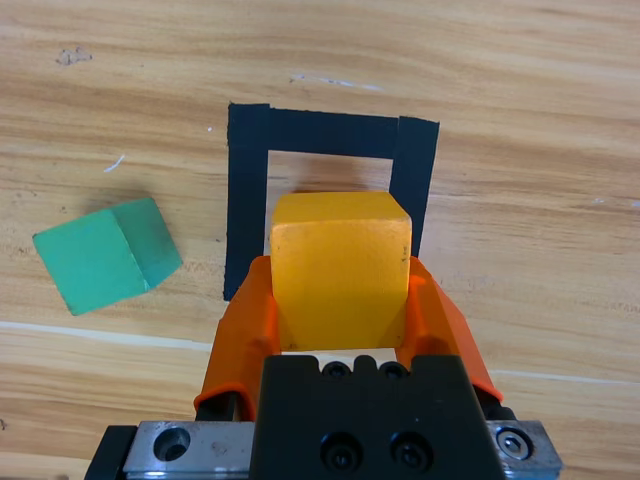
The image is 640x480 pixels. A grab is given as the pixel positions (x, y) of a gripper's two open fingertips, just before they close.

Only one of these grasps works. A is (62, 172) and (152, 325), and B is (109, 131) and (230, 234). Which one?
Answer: A

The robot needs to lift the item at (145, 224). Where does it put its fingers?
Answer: [[66, 178], [190, 305]]

